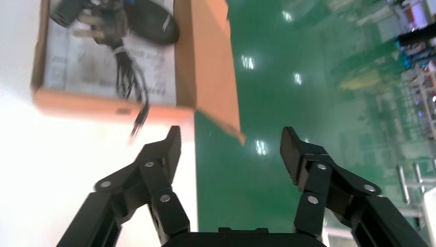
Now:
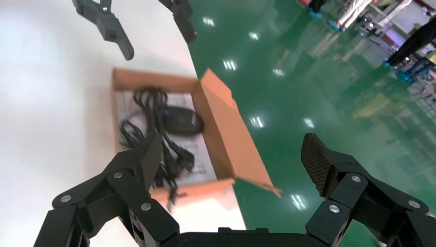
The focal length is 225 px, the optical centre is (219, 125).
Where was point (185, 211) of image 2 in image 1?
[127, 131]
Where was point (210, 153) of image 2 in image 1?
[177, 72]
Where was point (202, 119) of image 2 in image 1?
[179, 28]
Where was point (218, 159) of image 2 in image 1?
[184, 83]
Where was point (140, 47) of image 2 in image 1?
out of view
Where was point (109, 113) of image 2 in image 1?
out of view
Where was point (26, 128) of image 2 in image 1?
out of view
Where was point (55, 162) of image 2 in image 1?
out of view
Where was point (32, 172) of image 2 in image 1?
out of view
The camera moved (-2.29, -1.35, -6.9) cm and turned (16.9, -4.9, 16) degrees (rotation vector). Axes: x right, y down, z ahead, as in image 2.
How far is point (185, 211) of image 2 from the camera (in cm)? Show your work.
Same point in image 1: (127, 131)
Lens distortion: small
Corrected for the turn = (127, 131) rotated by (-16.9, 4.9, -16) degrees = (158, 222)
Disparity in x = 158 - 185 = -27 px
Pixels from centre = 158 - 219 = -61 px
Depth = (focal length * move right - pixels from centre * move ahead) / disparity = (225 * (-2.29) - (-61) * (-6.9)) / (-27) = (-515.25 - 420.9) / (-27) = -936.15 / (-27) = 34.7 cm
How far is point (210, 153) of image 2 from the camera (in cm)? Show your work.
Same point in image 1: (177, 72)
Lens distortion: small
Corrected for the turn = (177, 72) rotated by (-16.9, 4.9, -16) degrees = (194, 149)
Disparity in x = 194 - 210 = -16 px
Pixels from centre = 194 - 219 = -25 px
Depth = (focal length * move right - pixels from centre * move ahead) / disparity = (225 * (-2.29) - (-25) * (-6.9)) / (-16) = (-515.25 - 172.5) / (-16) = -687.75 / (-16) = 43.0 cm
